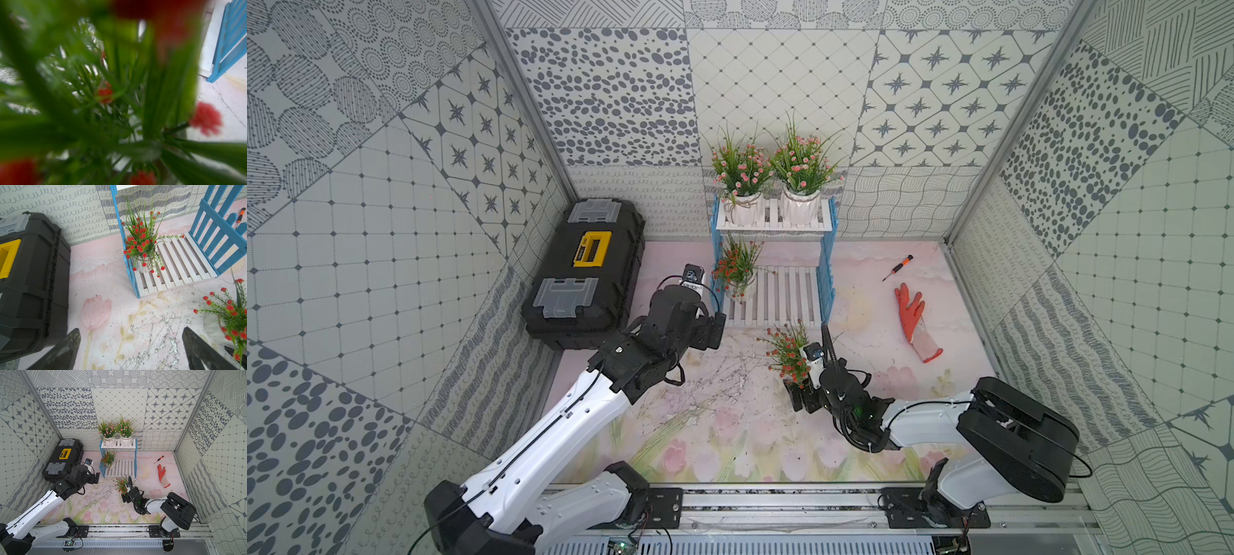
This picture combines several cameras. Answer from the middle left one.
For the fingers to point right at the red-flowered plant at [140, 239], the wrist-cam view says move up.
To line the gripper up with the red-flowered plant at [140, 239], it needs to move 1.9 centimetres right.
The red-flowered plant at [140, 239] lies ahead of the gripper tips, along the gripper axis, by 19.2 centimetres.
